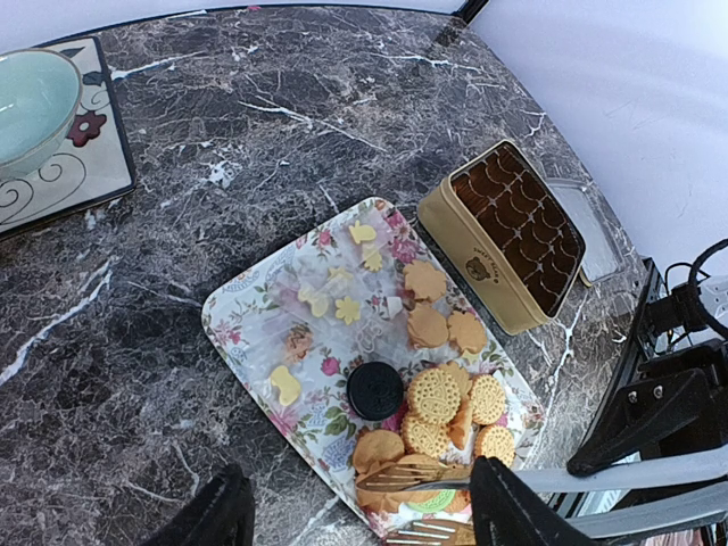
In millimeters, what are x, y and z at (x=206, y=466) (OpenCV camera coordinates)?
(-99, 129, 228)

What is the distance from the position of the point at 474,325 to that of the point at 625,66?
696 mm

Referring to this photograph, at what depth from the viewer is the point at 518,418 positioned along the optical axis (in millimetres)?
360

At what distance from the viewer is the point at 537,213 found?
0.429 m

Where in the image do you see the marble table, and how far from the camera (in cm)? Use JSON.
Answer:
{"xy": [229, 149], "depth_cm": 33.1}

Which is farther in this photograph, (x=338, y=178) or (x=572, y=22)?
(x=572, y=22)

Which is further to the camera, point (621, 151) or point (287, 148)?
point (621, 151)

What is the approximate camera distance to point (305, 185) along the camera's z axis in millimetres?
353

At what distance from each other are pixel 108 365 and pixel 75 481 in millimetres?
84

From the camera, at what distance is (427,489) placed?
0.227 metres

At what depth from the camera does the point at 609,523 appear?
0.128 meters

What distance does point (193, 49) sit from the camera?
1.172ft

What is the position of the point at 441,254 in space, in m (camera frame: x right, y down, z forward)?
(0.091, -0.021, 0.398)

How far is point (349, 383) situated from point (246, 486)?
0.205m

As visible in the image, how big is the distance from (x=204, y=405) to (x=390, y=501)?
151 mm

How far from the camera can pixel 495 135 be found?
55.6cm

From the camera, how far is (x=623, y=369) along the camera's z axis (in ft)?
1.618

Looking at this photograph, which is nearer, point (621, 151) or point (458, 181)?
point (458, 181)
